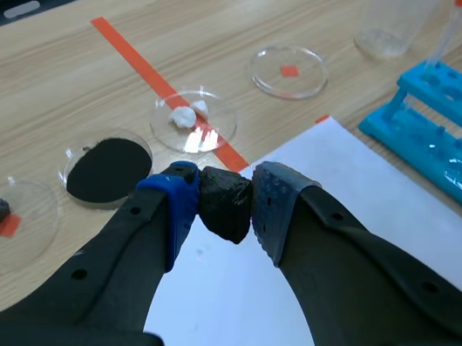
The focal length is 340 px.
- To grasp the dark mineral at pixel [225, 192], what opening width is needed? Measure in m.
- 0.022 meters
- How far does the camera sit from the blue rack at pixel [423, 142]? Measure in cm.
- 33.5 centimeters
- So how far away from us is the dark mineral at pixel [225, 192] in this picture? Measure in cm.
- 14.3 centimeters
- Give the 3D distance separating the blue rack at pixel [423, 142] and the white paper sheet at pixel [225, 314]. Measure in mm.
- 258 millimeters
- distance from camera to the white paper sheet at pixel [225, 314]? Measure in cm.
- 25.6 centimeters
